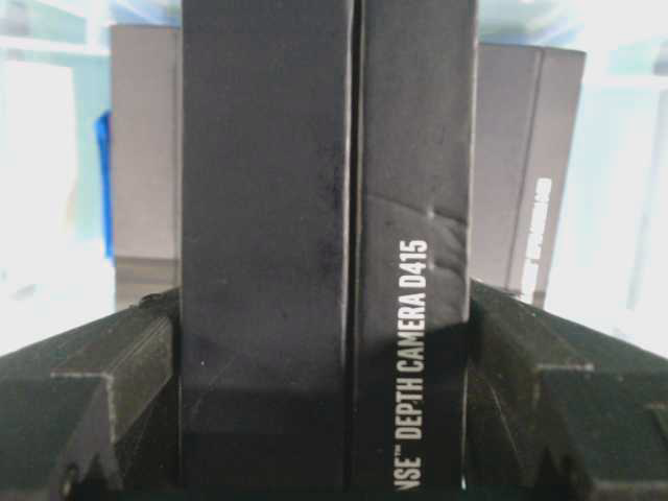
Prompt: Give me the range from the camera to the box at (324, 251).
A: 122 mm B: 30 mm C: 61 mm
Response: A

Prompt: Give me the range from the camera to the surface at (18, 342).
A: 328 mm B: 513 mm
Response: A

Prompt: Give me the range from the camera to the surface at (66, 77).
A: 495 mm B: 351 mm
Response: B

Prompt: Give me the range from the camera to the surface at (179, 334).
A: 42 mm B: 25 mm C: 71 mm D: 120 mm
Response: D

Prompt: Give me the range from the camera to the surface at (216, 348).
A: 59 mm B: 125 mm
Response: B

